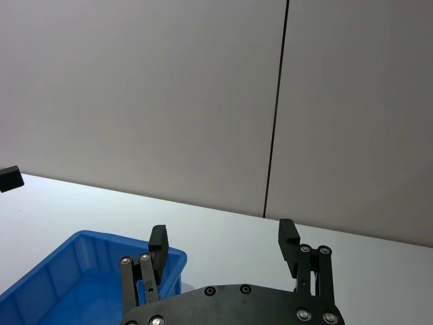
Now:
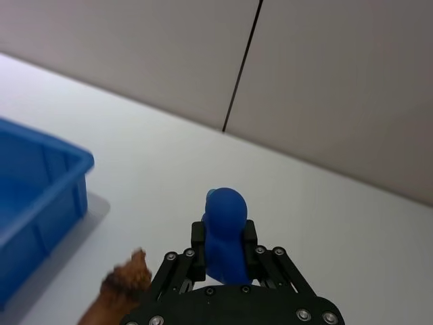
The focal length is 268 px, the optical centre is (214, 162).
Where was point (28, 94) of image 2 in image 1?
[117, 213]
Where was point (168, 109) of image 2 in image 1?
[217, 206]
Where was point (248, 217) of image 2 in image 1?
hidden
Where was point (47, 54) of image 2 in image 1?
[124, 181]
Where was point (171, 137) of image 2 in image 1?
[226, 229]
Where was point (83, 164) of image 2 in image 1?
[182, 259]
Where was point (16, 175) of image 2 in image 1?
hidden
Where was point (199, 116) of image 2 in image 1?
[243, 208]
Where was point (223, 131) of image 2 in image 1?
[264, 217]
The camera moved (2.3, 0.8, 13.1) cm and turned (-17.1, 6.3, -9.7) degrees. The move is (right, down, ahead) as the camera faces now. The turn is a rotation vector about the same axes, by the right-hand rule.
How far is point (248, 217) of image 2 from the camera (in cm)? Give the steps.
Match in image 1: hidden, so can't triangulate
Depth by eye ≈ 33.8 cm
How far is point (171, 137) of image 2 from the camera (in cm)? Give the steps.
Match in image 1: (226, 229)
Lens distortion: small
Corrected for the turn = (226, 229) rotated by (17.1, -6.3, 9.7) degrees = (192, 147)
Disparity in x = 192 - 171 = 21 px
Pixels from centre = 192 - 214 = -22 px
Depth = (focal length · move right - pixels from centre · move ahead) / disparity = (268 · 2.3 - (-22) · 13.1) / 21 = (616.4 - (-288.2)) / 21 = 904.6 / 21 = 43.1 cm
